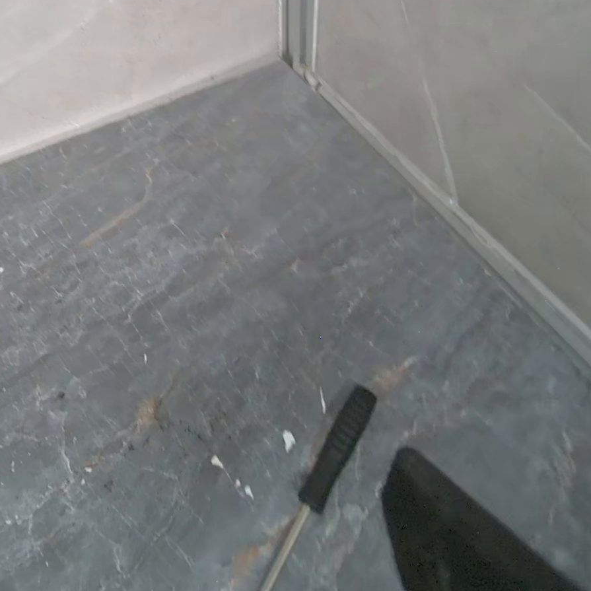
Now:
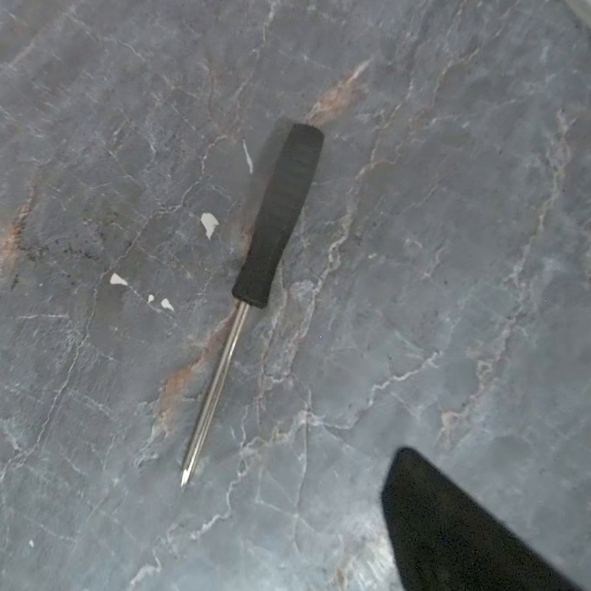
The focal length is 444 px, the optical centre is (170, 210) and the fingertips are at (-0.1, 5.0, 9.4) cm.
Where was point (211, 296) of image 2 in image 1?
[282, 495]
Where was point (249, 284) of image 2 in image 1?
[311, 490]
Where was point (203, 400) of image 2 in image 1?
[262, 579]
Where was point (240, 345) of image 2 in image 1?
[298, 542]
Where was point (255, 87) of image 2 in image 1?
[333, 354]
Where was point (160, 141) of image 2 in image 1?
[263, 372]
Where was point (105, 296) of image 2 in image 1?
[205, 471]
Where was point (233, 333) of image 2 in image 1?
[293, 530]
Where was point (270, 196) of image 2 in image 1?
[334, 432]
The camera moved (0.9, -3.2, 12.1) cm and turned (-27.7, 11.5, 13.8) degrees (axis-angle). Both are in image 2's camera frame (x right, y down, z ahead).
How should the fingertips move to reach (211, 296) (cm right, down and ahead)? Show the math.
Same point in image 1: (282, 495)
Lens distortion: small, but non-square pixels can throw off triangulation
Depth by eye ≈ 19.3 cm
Right of the camera ≈ 1.8 cm
Down from the camera ≈ 3.5 cm
From the fingertips = (right, down, depth) − fingertips = (1.8, 3.5, 19.3) − (-0.1, 5.0, 9.4) = (1.9, -1.5, 9.9) cm
Would closing now pinch that exact spot? no
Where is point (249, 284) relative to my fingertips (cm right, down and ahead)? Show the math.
Same point in image 1: (311, 490)
Lens distortion: small, but non-square pixels can throw off triangulation
Depth by eye ≈ 17.7 cm
Right of the camera ≈ 3.1 cm
Down from the camera ≈ 2.8 cm
From the fingertips = (right, down, depth) − fingertips = (3.1, 2.8, 17.7) − (-0.1, 5.0, 9.4) = (3.2, -2.2, 8.3) cm
Would closing now pinch that exact spot? no
